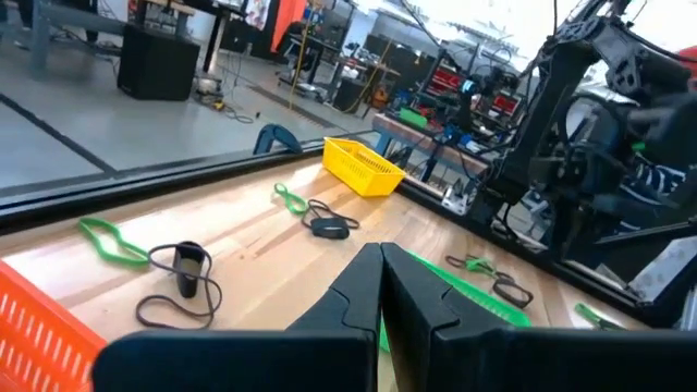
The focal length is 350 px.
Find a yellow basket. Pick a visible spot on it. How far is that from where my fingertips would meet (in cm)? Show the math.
Where the fingertips would meet: pixel (383, 260), depth: about 11.0 cm
Yellow basket: pixel (366, 172), depth: about 64.3 cm
Forward = object depth - fingertip depth = 64.3 - 11.0 = 53.3 cm
Right of the fingertips: about 1.8 cm
Down from the fingertips: about -6.7 cm
Straight-line distance = sqrt(forward^2 + right^2 + down^2) = sqrt(53.3^2 + 1.8^2 + (-6.7)^2) = 53.7 cm
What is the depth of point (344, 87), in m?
5.466
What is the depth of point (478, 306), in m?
0.066
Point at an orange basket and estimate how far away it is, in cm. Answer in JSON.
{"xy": [51, 346], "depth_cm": 18.0}
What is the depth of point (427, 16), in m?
4.160
